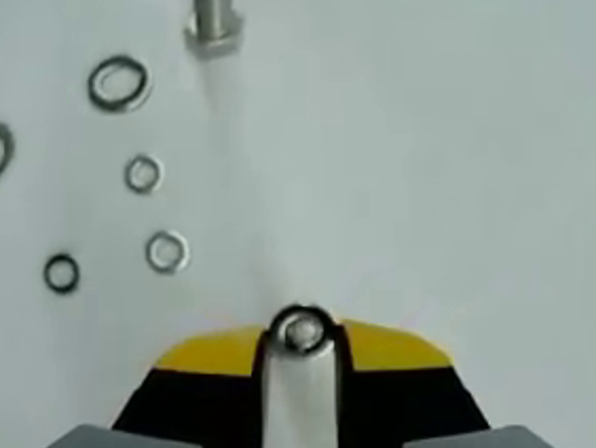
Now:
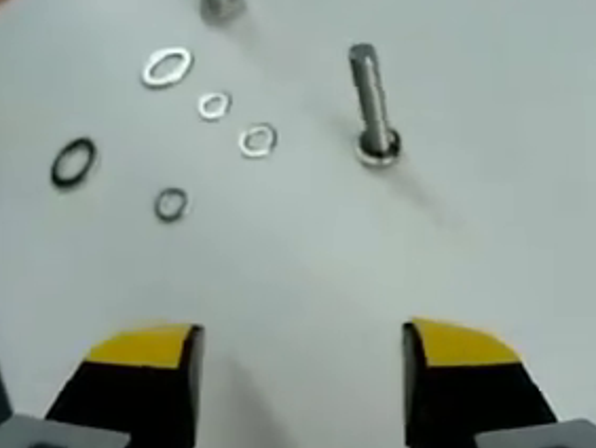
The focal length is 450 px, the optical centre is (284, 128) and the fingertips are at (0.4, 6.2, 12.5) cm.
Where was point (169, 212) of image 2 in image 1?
[56, 282]
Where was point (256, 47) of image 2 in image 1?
[225, 116]
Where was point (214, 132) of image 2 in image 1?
[132, 208]
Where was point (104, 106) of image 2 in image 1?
[39, 95]
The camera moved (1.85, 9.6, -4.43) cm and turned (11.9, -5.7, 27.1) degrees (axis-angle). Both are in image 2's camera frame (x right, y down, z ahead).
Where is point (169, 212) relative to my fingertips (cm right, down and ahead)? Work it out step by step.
In image 1: (56, 282)
Lens distortion: too large to triangulate
Estimated depth ≈ 20.2 cm
Right of the camera ≈ -5.4 cm
Down from the camera ≈ 3.9 cm
From the fingertips = (right, down, depth) - fingertips = (-5.4, 3.9, 20.2) - (0.4, 6.2, 12.5) = (-5.8, -2.3, 7.7) cm
Between the fingers? no
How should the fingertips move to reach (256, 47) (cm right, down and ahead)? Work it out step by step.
In image 1: (225, 116)
Lens distortion: small
Corrected for the turn = (225, 116) rotated by (-11.9, 5.7, -27.1) degrees = (291, 225)
Disparity in y = 225 - 47 = 178 px
Pixels from centre = 225 - 128 = 97 px
Depth = (focal length · move down - pixels from centre · move ahead) / disparity = (450 · 9.6 - 97 · (-4.43)) / 178 = (4320 - (-429.71)) / 178 = 4749.71 / 178 = 26.7 cm
Right of the camera = (x - centre x) · depth / focal length = (256 - 284) · 26.7 / 450 = -1.7 cm
Down from the camera = (y - centre y) · depth / focal length = (47 - 128) · 26.7 / 450 = -4.8 cm
From the fingertips = (right, down, depth) - fingertips = (-1.7, -4.8, 26.7) - (0.4, 6.2, 12.5) = (-2.1, -11.0, 14.2) cm
Between the fingers? no
